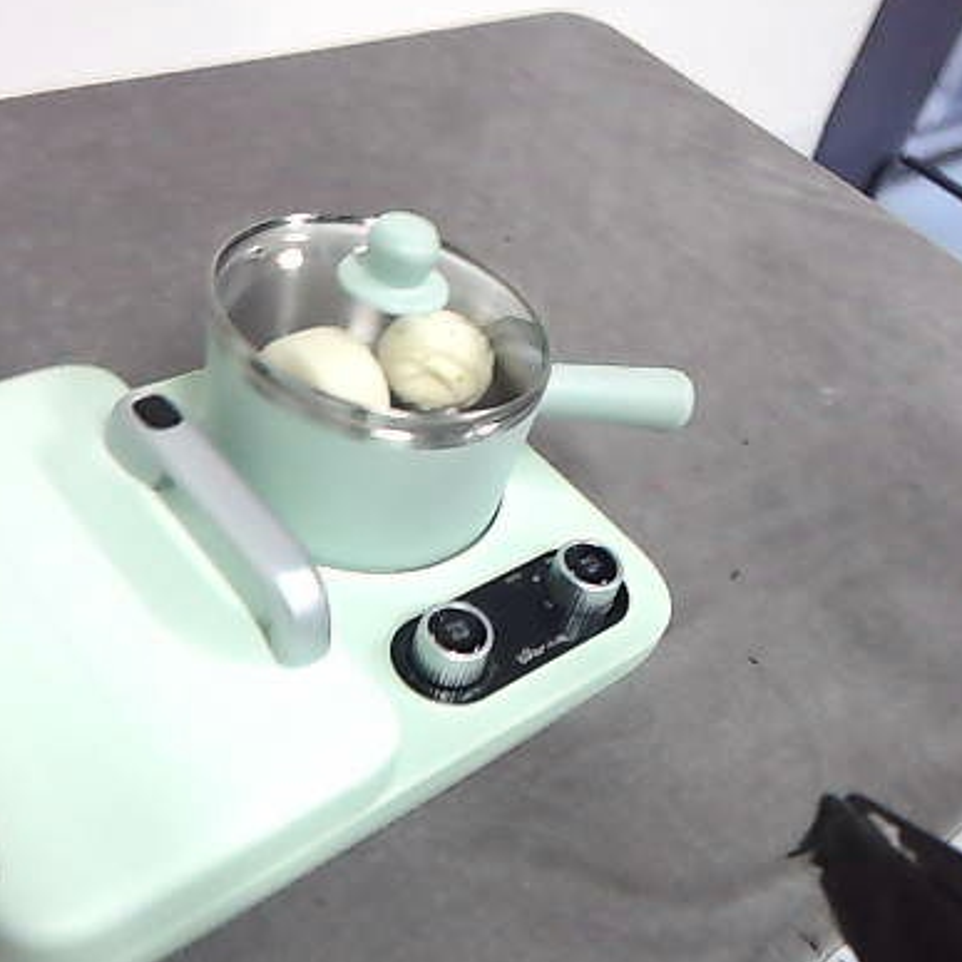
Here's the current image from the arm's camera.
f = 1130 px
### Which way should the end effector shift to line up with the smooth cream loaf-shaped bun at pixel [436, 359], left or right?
Right.

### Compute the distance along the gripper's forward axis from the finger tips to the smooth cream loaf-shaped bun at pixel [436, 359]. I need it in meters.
About 0.407 m.

